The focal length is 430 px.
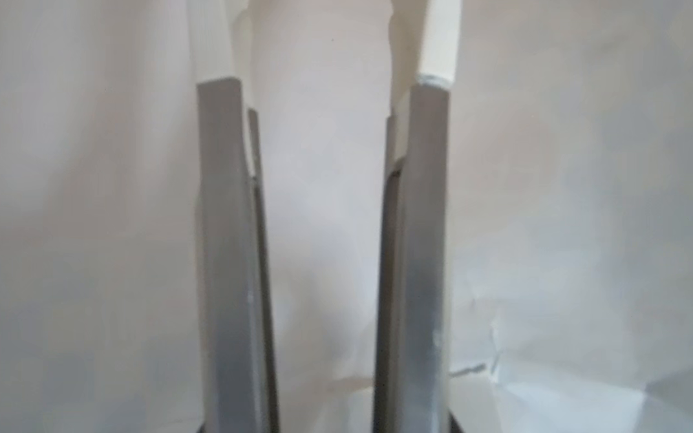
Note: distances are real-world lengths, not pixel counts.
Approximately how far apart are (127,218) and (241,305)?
131mm

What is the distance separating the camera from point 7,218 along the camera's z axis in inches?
6.55

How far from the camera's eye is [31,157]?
0.540 feet

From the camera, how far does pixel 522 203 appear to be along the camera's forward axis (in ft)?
0.68

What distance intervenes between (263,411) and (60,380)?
15.7 cm

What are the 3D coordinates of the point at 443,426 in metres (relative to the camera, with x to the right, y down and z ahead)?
(0.015, 0.029, 0.072)

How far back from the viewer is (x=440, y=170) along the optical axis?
72 mm

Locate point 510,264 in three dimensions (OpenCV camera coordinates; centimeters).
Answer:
(7.5, 1.9, 21.1)

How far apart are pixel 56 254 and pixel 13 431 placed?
0.229 ft

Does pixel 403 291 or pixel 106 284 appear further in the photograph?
pixel 106 284

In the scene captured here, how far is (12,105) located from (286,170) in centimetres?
11.1

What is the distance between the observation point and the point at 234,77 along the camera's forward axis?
6.8 centimetres

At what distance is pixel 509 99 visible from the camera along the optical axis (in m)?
0.20

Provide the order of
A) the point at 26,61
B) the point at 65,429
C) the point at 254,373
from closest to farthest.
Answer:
the point at 254,373, the point at 26,61, the point at 65,429

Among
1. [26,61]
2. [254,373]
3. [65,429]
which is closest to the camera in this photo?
[254,373]

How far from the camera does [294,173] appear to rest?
0.18 m

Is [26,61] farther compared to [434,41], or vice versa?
[26,61]

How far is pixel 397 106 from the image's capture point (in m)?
0.07

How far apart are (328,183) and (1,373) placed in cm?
15.0

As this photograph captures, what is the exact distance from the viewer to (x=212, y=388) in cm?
6.7

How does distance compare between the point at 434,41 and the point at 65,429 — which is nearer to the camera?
the point at 434,41

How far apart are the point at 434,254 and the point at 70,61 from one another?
0.17 meters

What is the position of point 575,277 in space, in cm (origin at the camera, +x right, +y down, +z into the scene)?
(10.7, 2.5, 21.8)
